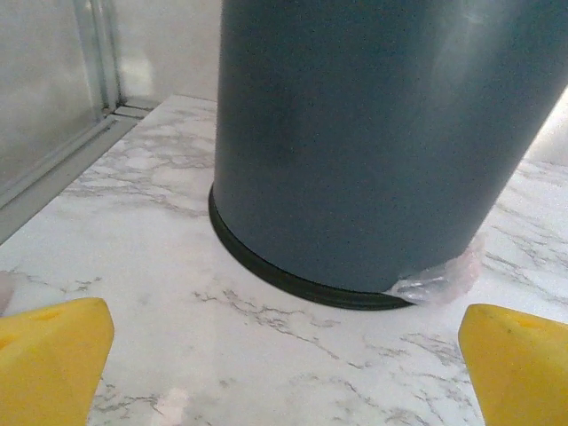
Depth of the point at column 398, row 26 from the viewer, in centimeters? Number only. 13.4
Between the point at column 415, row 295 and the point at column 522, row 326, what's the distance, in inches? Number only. 6.3
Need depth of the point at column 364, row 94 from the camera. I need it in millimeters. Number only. 153
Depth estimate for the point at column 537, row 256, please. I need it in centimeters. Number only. 31.5
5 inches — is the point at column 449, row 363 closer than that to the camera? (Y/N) N.
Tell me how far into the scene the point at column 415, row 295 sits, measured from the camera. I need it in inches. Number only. 9.1
